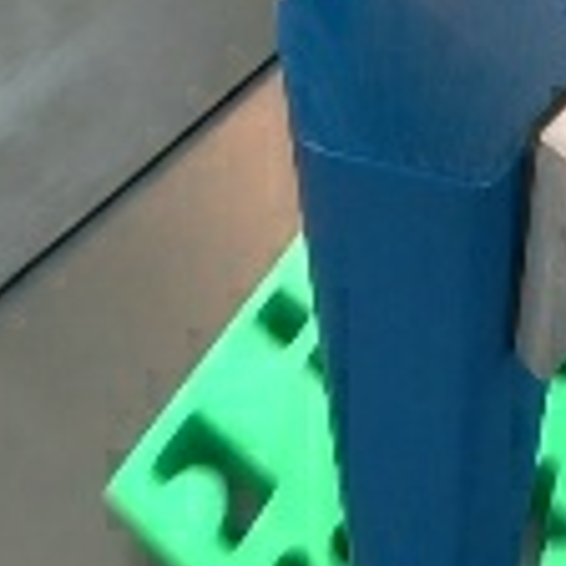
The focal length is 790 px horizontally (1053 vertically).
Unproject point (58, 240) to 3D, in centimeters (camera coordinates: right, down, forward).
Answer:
(-15.3, -2.1, 58.3)

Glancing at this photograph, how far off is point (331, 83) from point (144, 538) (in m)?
0.384

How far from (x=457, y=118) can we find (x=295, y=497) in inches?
12.64

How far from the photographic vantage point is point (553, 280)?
0.375ft

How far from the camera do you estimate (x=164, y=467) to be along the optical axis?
17.44 inches

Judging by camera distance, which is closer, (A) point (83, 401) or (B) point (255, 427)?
(B) point (255, 427)

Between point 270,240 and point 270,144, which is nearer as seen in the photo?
point 270,240

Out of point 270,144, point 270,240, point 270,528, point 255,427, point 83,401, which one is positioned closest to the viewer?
point 270,528

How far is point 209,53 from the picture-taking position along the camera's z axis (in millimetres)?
629

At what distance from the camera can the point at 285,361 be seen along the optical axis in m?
0.456

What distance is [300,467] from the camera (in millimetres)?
422

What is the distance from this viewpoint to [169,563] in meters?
0.419

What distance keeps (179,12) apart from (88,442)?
0.256 m

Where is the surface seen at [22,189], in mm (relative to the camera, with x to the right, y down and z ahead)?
(-173, -46, 574)

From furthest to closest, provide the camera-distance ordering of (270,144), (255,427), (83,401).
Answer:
(270,144) > (83,401) > (255,427)

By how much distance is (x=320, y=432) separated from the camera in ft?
1.413

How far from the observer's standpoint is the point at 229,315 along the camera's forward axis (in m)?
0.538

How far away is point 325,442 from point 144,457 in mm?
97

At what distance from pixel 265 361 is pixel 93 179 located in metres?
0.201

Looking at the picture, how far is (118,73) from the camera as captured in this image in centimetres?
60.2

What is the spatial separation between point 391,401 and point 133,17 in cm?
51.0

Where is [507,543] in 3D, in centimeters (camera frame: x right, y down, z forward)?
(5.4, 4.8, 18.4)

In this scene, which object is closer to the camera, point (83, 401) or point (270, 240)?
point (83, 401)
